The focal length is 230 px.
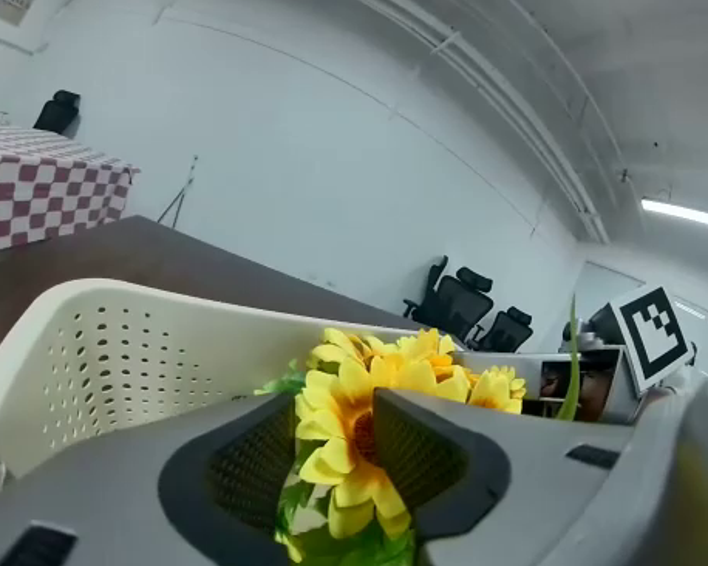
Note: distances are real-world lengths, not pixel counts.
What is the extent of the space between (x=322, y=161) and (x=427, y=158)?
3.328ft

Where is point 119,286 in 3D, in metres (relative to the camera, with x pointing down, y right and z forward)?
(0.003, -0.114, 0.083)

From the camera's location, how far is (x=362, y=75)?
1626 millimetres

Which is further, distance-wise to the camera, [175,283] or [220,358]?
[175,283]

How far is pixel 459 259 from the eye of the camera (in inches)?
98.40

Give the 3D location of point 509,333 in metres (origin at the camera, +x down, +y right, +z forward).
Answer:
(0.620, 1.884, 2.561)

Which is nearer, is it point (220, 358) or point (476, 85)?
point (220, 358)

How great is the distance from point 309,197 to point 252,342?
6.497 feet

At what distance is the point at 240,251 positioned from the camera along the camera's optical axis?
1.947 metres

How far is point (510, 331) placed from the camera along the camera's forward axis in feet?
8.392

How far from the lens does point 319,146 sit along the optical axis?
70.27 inches

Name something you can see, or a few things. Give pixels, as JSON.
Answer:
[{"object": "white basket", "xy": [105, 358]}]

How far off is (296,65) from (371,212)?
4.869 feet

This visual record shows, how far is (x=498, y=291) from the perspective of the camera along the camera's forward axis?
280.9 cm

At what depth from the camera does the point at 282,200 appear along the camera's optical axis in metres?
1.879

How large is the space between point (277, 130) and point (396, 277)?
1.781m

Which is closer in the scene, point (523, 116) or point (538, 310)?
point (523, 116)

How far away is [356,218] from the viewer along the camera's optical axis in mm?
2090
